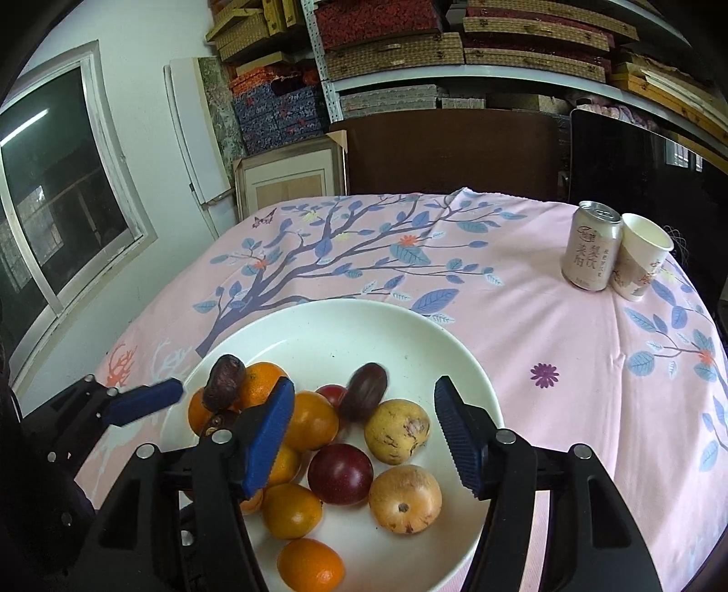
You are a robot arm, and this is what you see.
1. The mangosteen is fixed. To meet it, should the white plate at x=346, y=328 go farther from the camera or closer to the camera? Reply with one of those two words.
closer
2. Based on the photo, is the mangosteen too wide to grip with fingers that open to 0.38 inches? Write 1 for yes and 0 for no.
1
